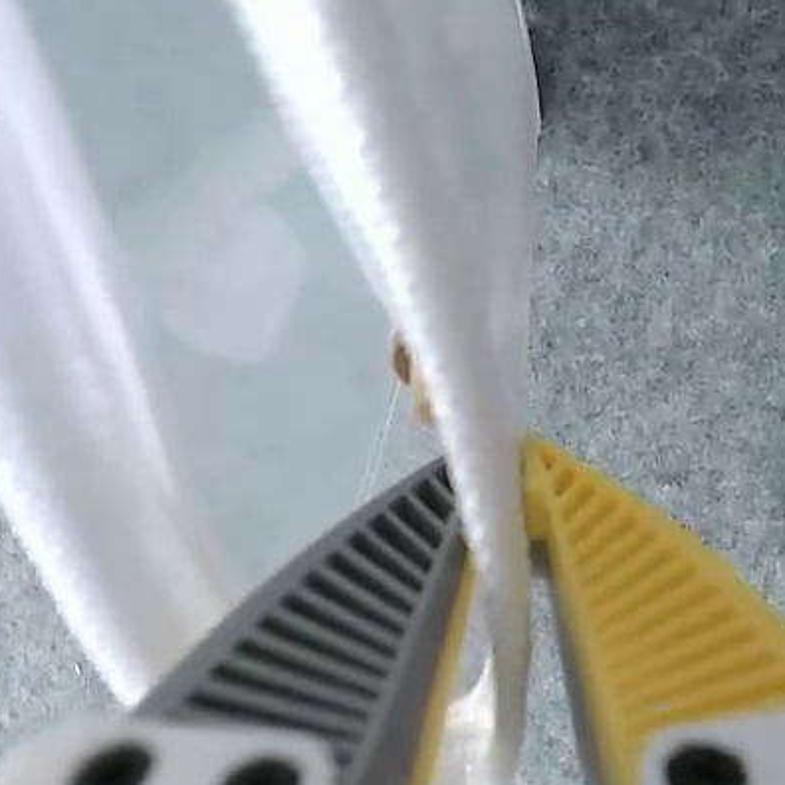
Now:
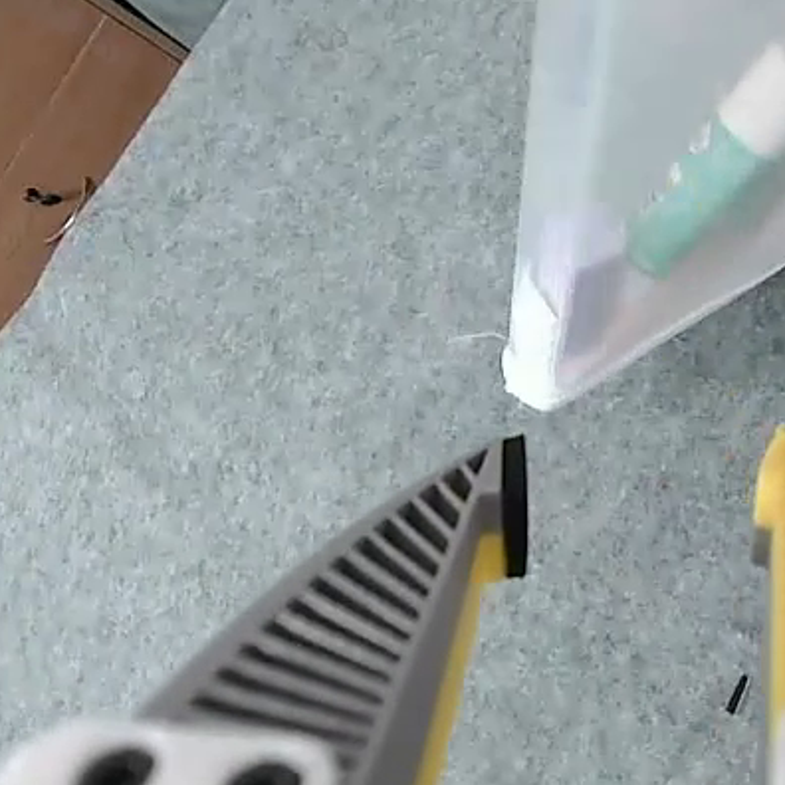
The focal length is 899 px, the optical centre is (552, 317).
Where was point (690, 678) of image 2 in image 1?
hidden
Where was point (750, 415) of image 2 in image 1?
[632, 242]
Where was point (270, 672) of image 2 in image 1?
on the gripper
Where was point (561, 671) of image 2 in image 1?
hidden
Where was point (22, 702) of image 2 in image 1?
out of view
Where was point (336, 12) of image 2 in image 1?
out of view
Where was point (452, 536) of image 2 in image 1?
on the gripper
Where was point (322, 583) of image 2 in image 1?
on the gripper
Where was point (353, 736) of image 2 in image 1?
on the gripper
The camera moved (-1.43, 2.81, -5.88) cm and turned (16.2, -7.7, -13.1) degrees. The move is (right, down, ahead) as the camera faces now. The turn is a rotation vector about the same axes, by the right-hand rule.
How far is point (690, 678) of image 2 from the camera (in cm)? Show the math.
In image 1: hidden, so can't triangulate
Estimated depth ≈ 30.3 cm
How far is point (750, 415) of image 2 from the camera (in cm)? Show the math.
In image 1: (632, 242)
Lens distortion: small
With the camera's turn undone = (632, 242) rotated by (-16.2, 7.7, 13.1) degrees = (744, 534)
Parallax in y = 534 − 415 = 119 px
Pixels from centre = 534 − 317 = 217 px
Depth = (focal length × move down − pixels from centre × move ahead) ÷ parallax = (899 × 2.81 − 217 × (-5.88)) ÷ 119 = (2526.19 − (-1275.96)) ÷ 119 = 3802.15 ÷ 119 = 32.0 cm
